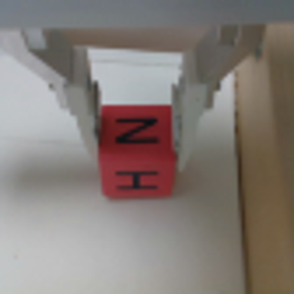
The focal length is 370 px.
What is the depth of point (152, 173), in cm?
20.2
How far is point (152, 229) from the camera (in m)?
0.188
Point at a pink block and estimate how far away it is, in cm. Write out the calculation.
Position in the image: (138, 155)
Opposite edges: (99, 152), (173, 152)
Size in the image = 173 - 99 = 74 px
Real size ≈ 3.8 cm
Distance = focal length × real size / size in the image = 370 × 3.8 / 74 = 19.0 cm
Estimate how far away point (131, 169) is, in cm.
19.9
